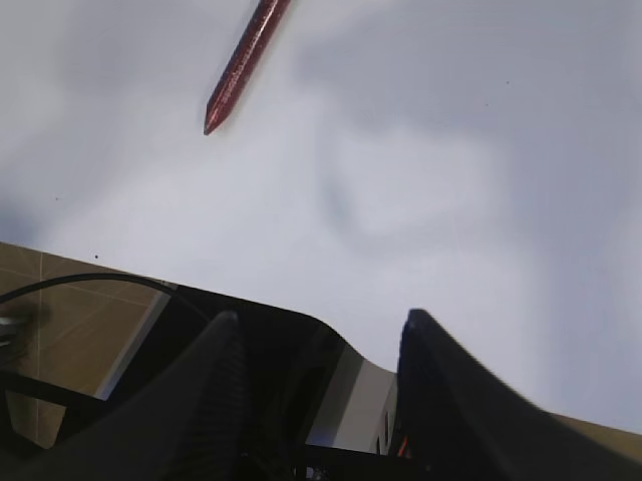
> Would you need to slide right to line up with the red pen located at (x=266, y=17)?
No.
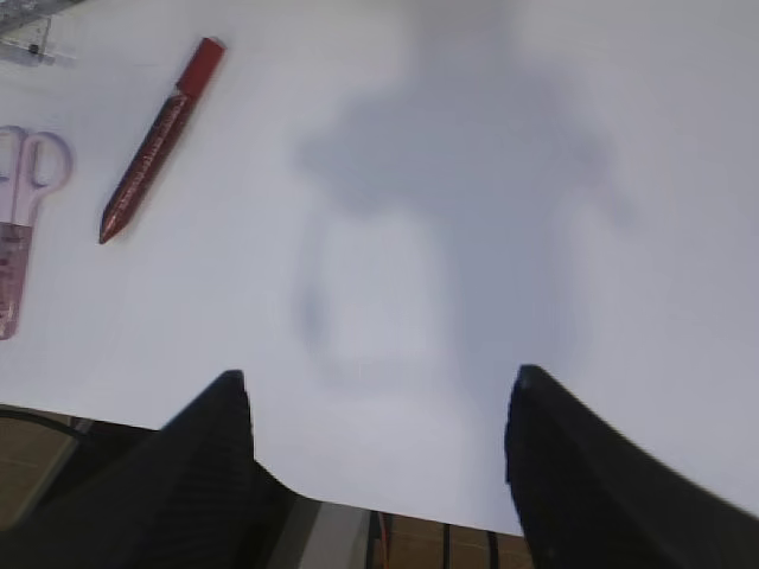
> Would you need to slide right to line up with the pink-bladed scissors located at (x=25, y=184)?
No.
